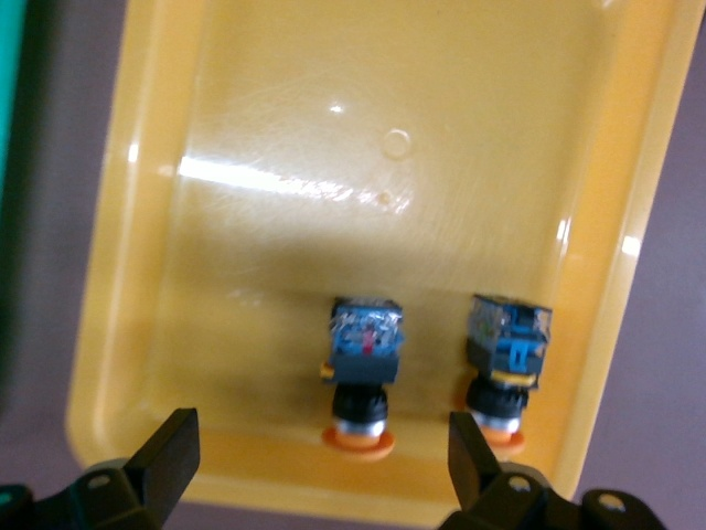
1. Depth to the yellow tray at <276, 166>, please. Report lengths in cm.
22.4 centimeters
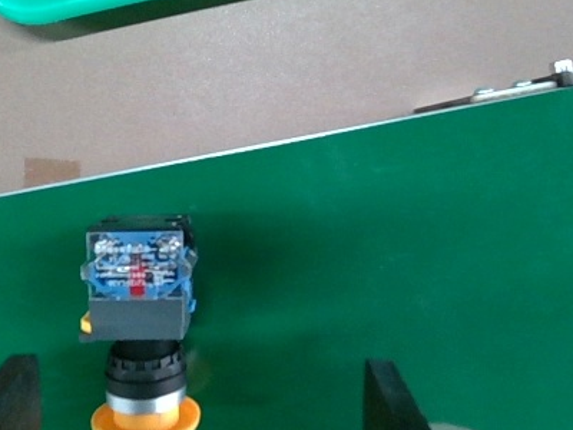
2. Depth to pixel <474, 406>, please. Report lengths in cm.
22.4 centimeters
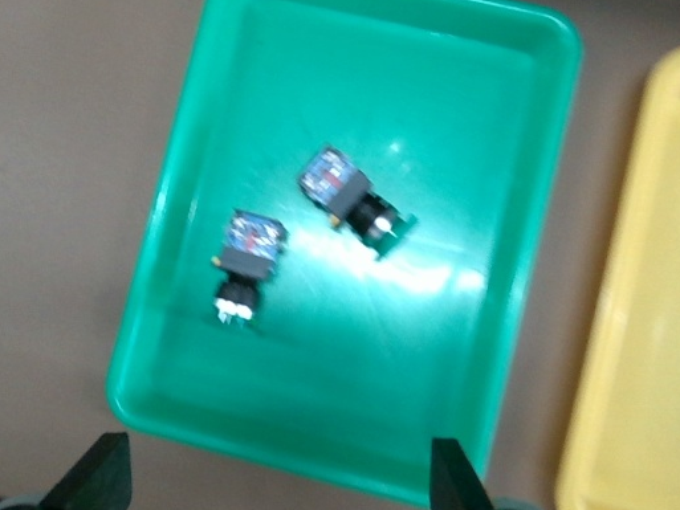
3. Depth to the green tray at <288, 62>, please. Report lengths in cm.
36.8 centimeters
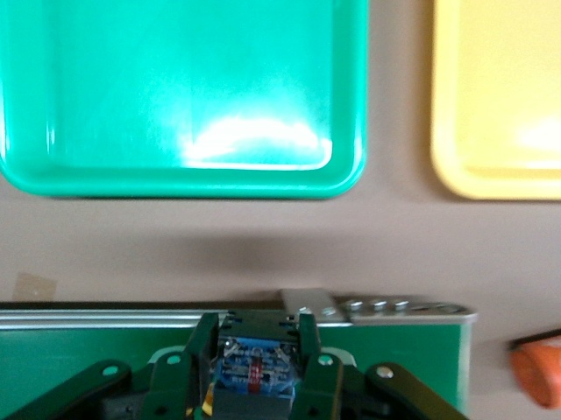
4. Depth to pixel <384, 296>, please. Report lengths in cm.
27.0 centimeters
